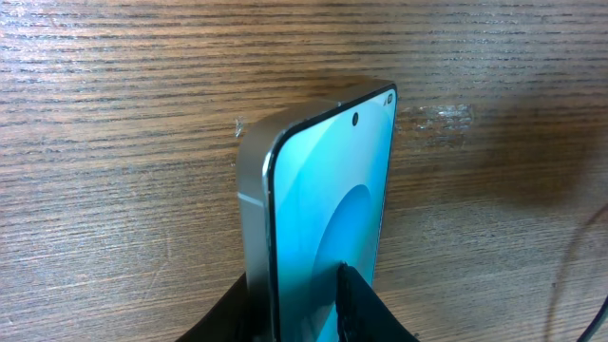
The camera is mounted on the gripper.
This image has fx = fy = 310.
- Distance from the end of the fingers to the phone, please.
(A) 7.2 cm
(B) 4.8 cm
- (B)
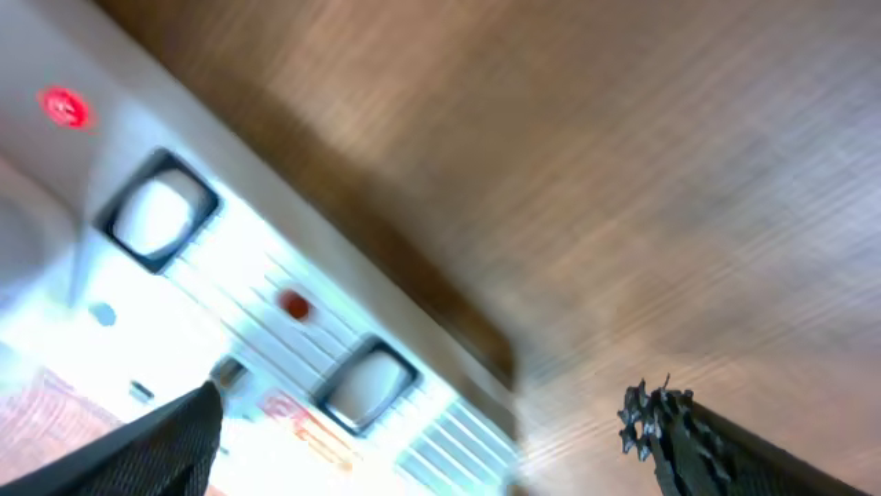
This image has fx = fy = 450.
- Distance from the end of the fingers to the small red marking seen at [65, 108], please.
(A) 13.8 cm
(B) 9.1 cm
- (B)
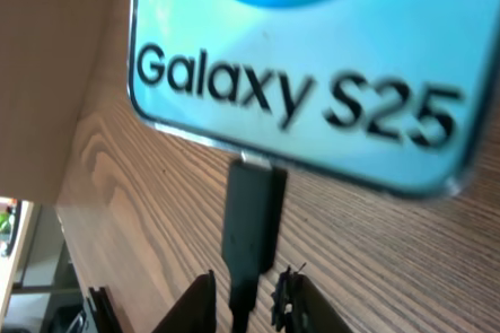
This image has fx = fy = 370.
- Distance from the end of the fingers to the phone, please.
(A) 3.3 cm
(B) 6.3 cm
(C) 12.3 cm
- (B)
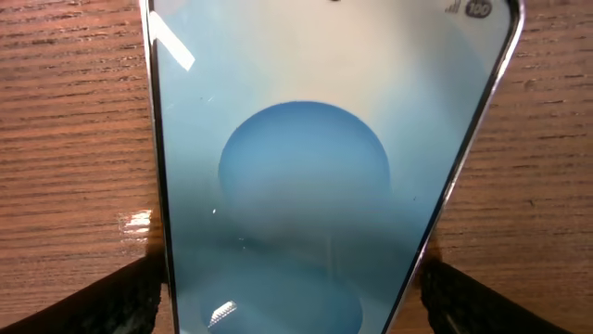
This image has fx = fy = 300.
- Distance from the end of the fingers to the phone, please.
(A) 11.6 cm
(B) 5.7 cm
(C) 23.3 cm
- (B)
